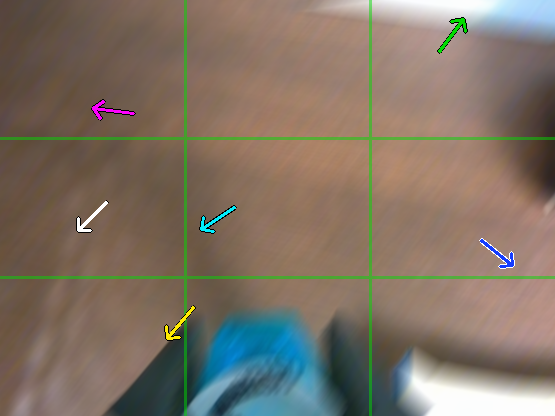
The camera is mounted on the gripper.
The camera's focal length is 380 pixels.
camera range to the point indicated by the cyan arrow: 26.3 centimetres
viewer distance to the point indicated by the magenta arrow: 29.0 centimetres
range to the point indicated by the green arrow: 29.9 centimetres
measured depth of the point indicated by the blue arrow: 25.0 centimetres
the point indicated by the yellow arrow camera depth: 24.5 centimetres
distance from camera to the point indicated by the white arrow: 26.5 centimetres
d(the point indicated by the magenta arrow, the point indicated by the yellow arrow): 18.5 centimetres
